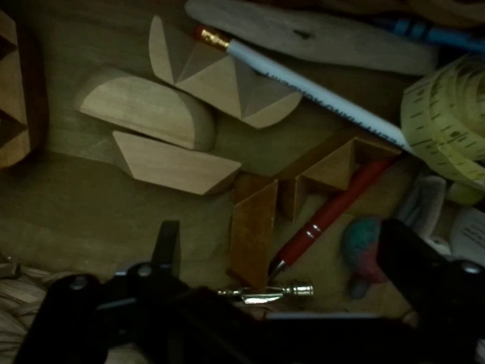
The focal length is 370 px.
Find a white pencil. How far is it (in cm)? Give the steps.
Position in the image: (348, 110)
Edges: (198, 29), (407, 142)
Span in pixels = sqrt((407 - 198)^2 + (142 - 29)^2) = 238 px
Actual span: about 10.9 cm
Distance = focal length * actual span / span in pixels = 370 * 10.9 / 238 = 16.9 cm
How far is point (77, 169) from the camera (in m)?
0.20
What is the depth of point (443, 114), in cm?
15.0
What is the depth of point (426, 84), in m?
0.16
